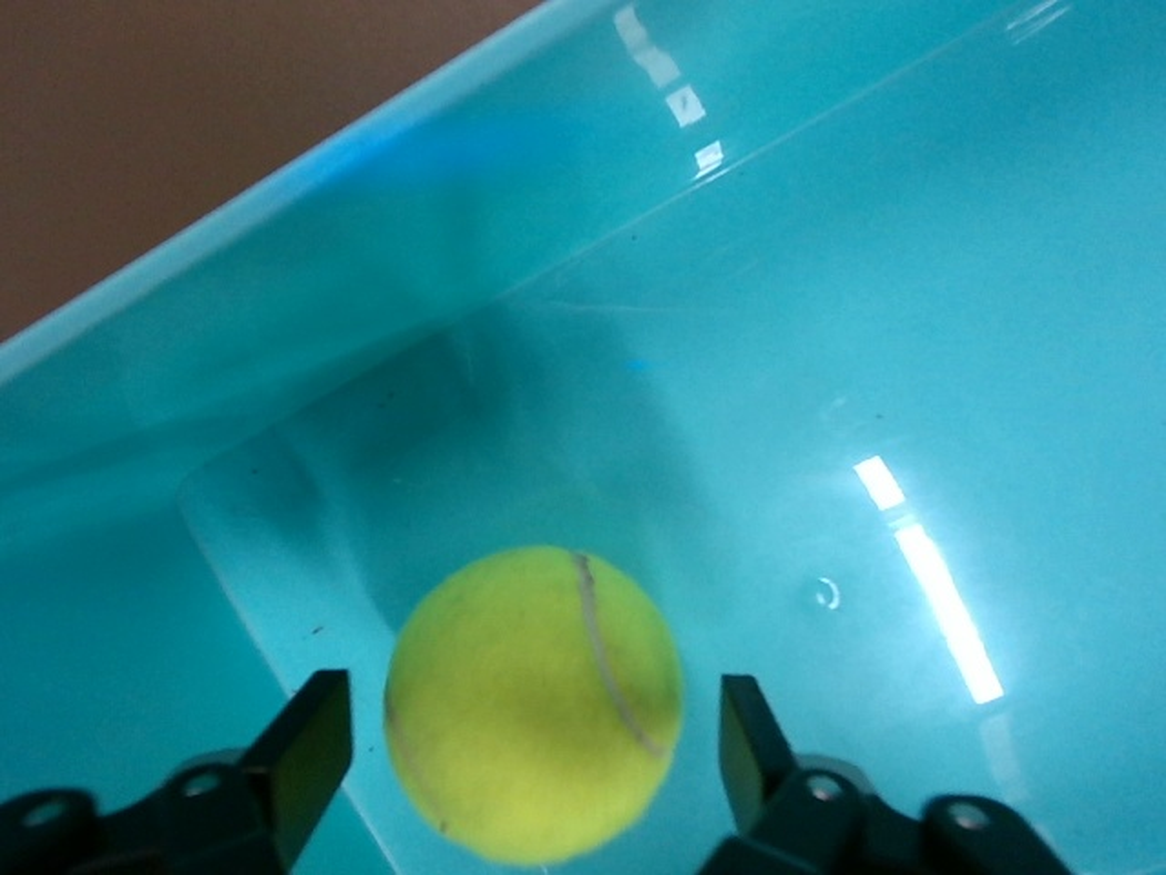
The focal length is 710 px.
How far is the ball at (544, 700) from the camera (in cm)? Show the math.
True size ≈ 6.5 cm
Opposite edges: (396, 775), (673, 636)
Apparent size = √((673 - 396)² + (775 - 636)²) = 310 px
Depth = focal length × true size / apparent size = 710 × 6.5 / 310 = 14.9 cm
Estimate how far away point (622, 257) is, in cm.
18.3
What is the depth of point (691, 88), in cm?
13.4
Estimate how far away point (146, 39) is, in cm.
18.5
